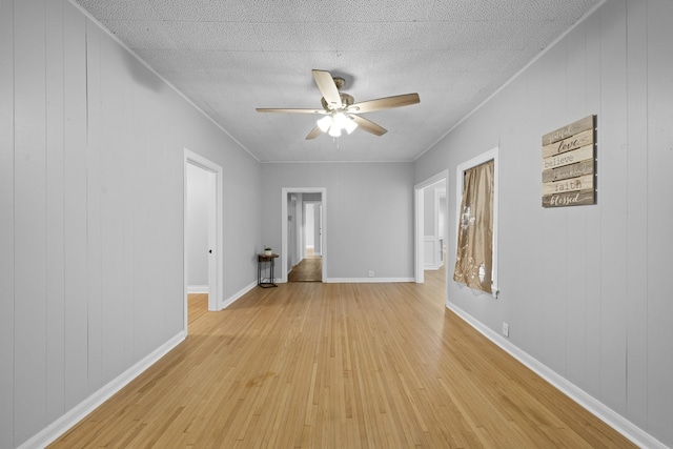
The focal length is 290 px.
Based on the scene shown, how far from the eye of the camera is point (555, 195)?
87.4 inches

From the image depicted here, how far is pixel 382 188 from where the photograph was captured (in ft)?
20.7

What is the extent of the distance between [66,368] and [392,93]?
340 centimetres

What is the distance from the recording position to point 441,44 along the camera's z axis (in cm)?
226

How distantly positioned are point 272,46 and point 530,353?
131 inches

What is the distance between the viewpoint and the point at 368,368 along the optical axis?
2.48m

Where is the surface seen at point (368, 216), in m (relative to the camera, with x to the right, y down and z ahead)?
(0.69, -0.18, 6.31)

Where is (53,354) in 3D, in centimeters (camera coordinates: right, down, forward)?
(-160, 74, 165)

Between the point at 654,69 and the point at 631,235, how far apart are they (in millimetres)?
883

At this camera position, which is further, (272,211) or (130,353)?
(272,211)

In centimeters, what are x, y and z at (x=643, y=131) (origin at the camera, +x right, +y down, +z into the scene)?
(168, -51, 160)

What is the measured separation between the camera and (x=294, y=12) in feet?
6.30

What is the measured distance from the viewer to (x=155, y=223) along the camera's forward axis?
2643 mm

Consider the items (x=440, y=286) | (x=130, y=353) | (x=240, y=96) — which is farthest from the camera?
(x=440, y=286)

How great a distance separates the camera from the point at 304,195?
403 inches

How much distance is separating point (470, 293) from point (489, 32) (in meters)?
2.79

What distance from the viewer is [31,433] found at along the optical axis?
1523 millimetres

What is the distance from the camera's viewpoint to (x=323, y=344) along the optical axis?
118 inches

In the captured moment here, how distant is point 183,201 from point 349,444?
8.93 feet

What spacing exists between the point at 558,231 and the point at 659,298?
2.52ft

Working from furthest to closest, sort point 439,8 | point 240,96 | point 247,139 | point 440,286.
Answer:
1. point 440,286
2. point 247,139
3. point 240,96
4. point 439,8

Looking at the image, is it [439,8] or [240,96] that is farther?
[240,96]

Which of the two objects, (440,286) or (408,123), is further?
(440,286)
